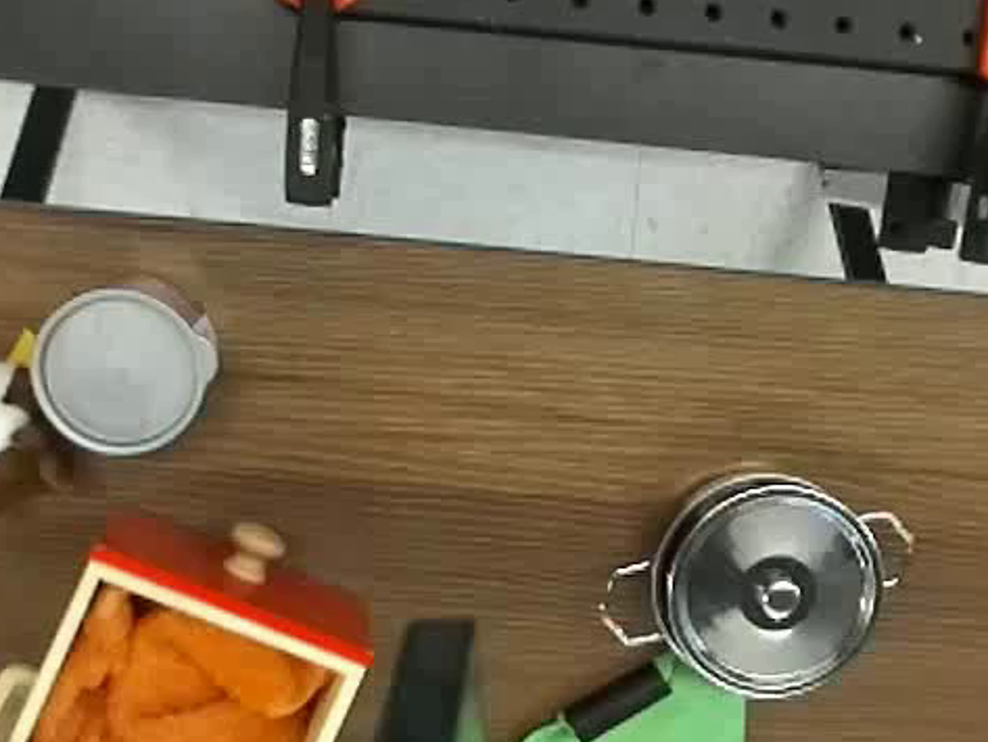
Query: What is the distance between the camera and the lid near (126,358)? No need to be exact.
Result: Roughly 61 centimeters.
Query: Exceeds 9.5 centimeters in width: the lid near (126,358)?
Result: No.
